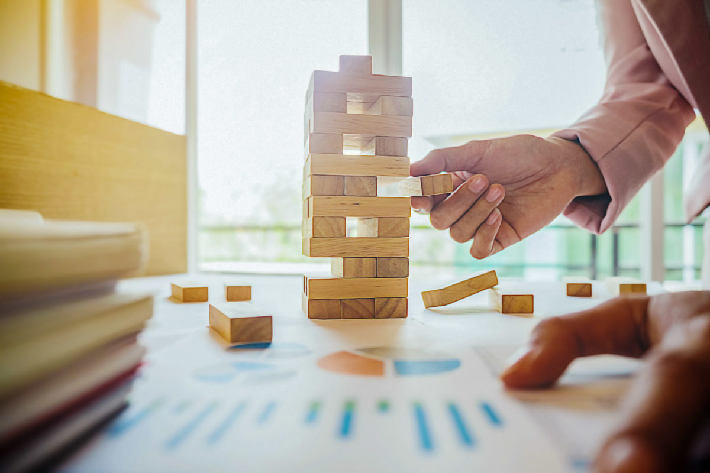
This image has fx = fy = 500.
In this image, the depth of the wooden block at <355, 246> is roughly 14.1 in.
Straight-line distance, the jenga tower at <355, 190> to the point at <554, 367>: 7.5 in.
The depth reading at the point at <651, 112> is 17.3 in.
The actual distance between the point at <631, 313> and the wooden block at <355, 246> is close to 7.2 in.
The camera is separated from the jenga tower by 14.2 in.
